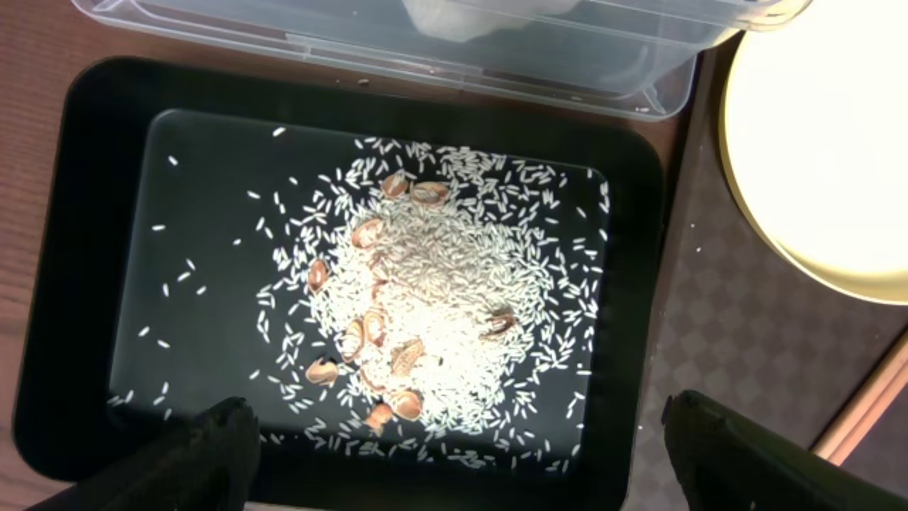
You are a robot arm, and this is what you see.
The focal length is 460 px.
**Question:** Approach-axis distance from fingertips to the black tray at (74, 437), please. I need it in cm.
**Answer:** 8.4 cm along the approach axis.

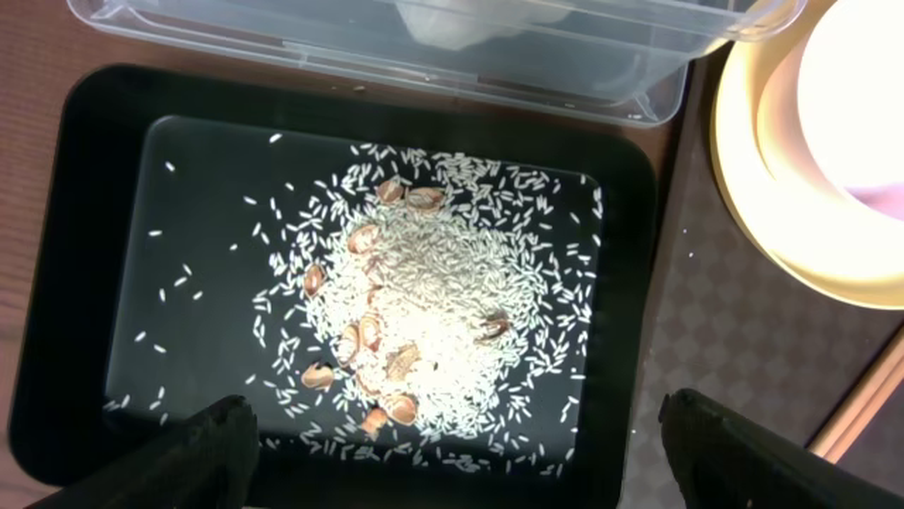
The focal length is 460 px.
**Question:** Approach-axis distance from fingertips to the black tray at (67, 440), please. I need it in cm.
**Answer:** 8.2 cm along the approach axis.

